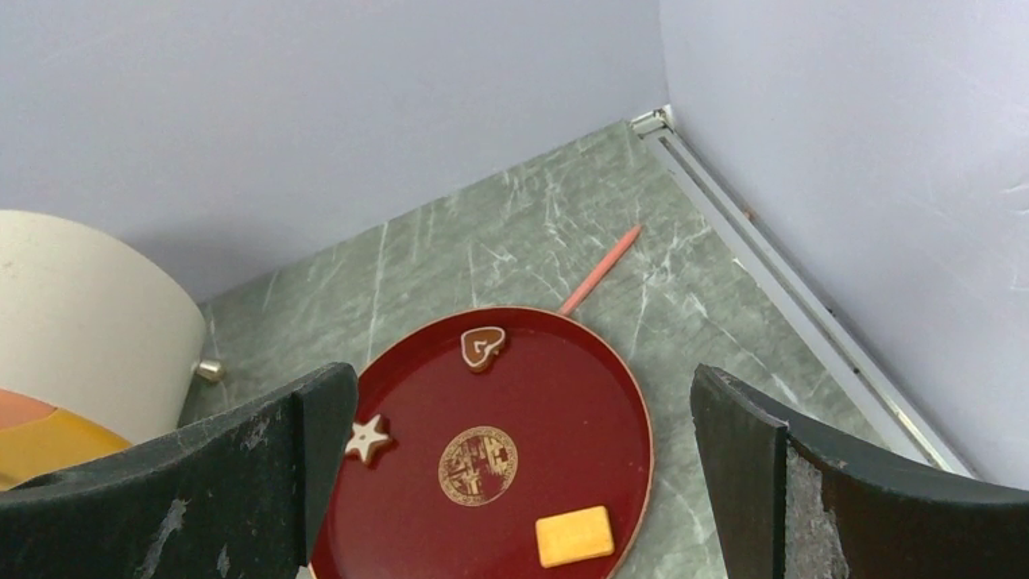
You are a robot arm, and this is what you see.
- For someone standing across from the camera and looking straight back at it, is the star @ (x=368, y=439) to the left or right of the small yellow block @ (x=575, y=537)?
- Right.
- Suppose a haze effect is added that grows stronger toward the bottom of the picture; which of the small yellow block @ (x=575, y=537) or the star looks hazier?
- The small yellow block.
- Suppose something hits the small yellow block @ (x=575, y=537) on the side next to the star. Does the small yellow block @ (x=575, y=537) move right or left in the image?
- Right.
